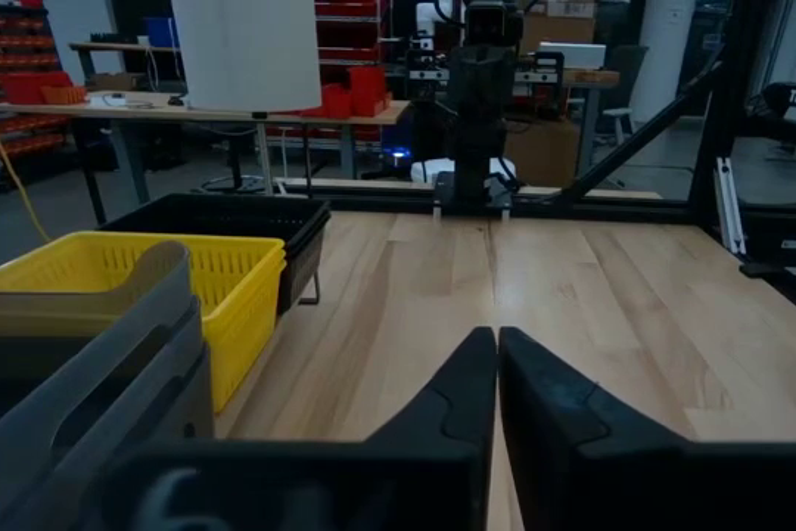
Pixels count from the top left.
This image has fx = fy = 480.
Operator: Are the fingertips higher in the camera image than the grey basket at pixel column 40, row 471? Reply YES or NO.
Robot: YES.
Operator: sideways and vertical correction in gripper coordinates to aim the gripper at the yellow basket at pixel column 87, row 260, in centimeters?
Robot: Left 27.7 centimeters, down 5.4 centimeters.
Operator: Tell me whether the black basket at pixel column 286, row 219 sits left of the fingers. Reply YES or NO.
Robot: YES.
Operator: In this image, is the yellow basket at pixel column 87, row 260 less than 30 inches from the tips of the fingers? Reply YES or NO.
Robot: YES.
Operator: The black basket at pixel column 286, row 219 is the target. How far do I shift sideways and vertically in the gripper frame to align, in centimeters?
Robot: Left 17.6 centimeters, down 5.4 centimeters.
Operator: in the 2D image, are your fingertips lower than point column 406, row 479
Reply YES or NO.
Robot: NO.
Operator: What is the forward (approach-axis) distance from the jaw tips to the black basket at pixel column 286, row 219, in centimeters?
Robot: 34.5 centimeters.
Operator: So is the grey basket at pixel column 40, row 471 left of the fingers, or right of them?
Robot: Left.
